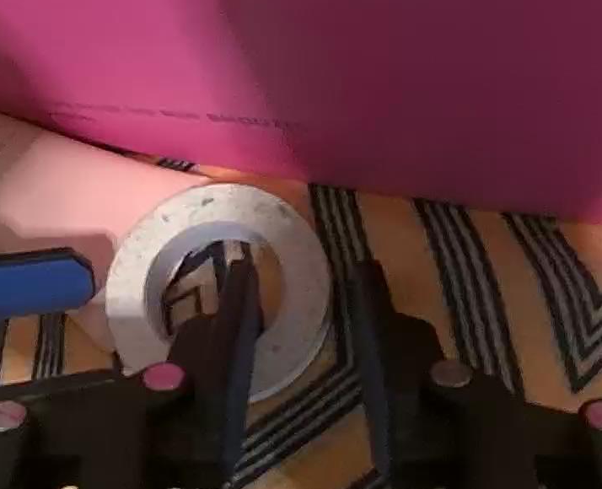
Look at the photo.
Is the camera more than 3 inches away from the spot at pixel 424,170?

Yep.

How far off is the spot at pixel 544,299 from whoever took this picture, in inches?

Approximately 4.4 inches.

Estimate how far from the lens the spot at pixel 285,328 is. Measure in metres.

Approximately 0.122 metres.

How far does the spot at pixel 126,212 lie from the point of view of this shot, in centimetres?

Approximately 15.1 centimetres.

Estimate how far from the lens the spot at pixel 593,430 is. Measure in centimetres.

Approximately 6.7 centimetres.

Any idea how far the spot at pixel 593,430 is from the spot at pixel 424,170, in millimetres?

Approximately 72 millimetres.

